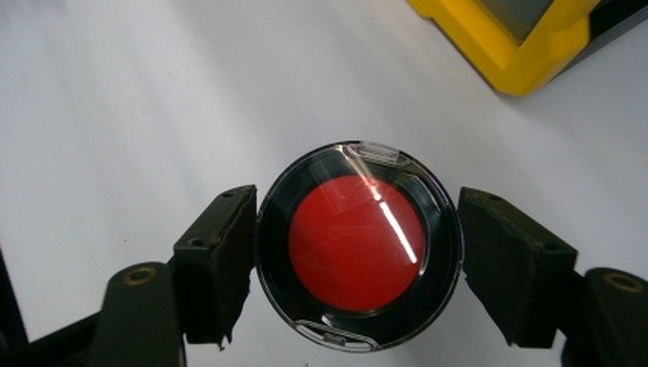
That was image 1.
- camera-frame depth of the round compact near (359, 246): 3.2 inches
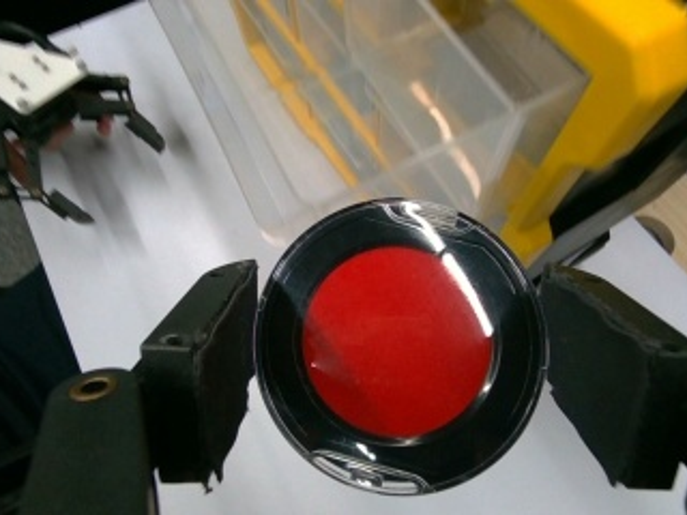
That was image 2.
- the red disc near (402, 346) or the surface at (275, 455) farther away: The surface at (275, 455)
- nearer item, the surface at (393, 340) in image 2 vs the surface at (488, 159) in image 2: The surface at (393, 340) in image 2
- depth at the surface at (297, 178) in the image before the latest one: 3.4 inches
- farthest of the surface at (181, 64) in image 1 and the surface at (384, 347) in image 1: The surface at (181, 64) in image 1
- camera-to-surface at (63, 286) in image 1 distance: 7.2 inches
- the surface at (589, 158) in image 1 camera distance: 6.9 inches
